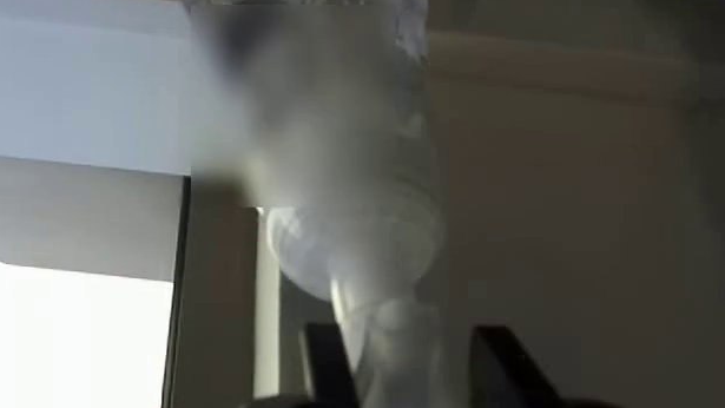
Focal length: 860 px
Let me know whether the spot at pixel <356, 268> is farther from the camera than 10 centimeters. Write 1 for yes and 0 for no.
1
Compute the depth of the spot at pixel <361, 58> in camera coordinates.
22.7 centimeters
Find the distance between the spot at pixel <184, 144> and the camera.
40.7 centimeters
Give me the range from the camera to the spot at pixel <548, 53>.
38.6 centimeters
